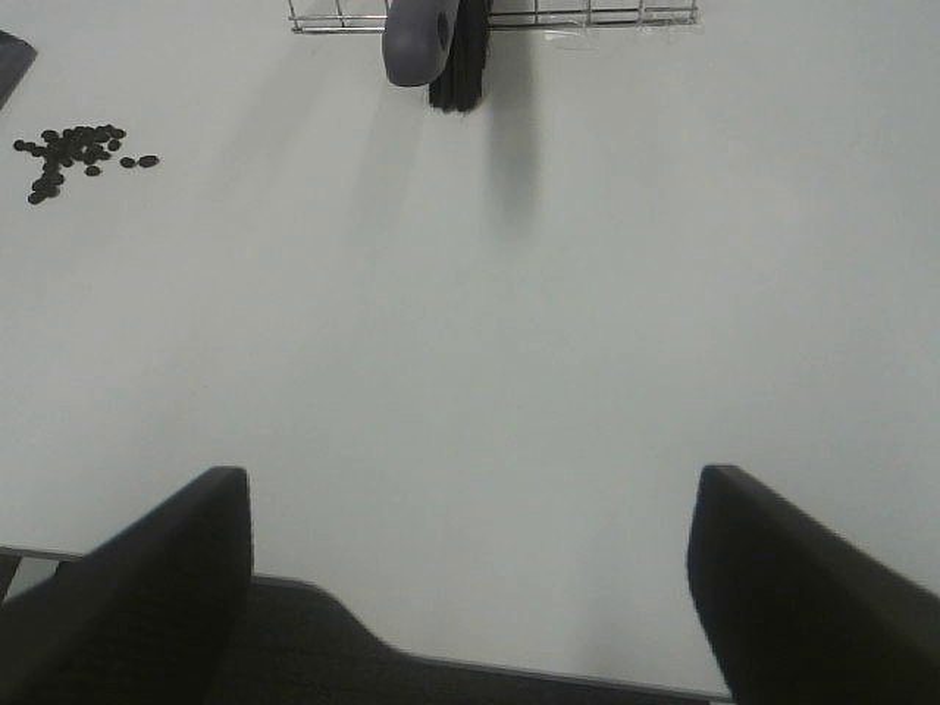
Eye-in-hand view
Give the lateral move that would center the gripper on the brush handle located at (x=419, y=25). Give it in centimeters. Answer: left 1.8 cm
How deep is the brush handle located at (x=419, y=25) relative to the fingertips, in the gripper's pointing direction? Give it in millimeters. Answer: 262 mm
